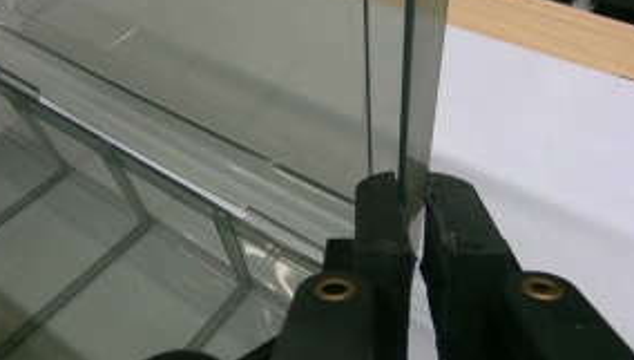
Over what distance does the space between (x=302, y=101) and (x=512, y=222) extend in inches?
3.82

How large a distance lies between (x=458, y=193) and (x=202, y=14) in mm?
81

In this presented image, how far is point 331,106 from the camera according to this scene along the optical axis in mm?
116

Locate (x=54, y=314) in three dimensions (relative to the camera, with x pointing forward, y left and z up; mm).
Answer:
(167, 85, -44)

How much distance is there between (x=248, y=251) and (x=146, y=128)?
0.282 ft

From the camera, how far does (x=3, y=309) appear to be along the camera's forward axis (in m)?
0.169

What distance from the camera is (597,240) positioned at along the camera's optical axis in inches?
6.54

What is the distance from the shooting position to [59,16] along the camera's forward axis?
7.79 inches

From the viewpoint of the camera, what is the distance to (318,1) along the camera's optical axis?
91 millimetres

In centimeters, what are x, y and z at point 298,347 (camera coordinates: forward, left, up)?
(6.0, 0.2, -2.1)

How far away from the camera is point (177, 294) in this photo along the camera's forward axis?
0.167m

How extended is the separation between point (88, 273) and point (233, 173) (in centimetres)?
6.0

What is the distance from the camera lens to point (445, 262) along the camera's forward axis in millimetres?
78

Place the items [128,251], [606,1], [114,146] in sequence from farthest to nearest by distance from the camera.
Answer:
[606,1]
[128,251]
[114,146]

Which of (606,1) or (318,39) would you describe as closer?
(318,39)

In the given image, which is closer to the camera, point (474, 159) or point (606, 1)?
point (474, 159)

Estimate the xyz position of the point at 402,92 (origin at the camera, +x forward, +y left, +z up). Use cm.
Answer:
(8.5, -1.5, 1.5)

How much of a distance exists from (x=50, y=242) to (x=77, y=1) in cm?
8.7

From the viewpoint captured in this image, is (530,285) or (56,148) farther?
(56,148)

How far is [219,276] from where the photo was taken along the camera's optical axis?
17.0cm

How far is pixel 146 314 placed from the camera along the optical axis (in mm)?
164

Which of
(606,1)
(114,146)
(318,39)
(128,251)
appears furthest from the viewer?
(606,1)

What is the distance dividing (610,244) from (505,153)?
55mm
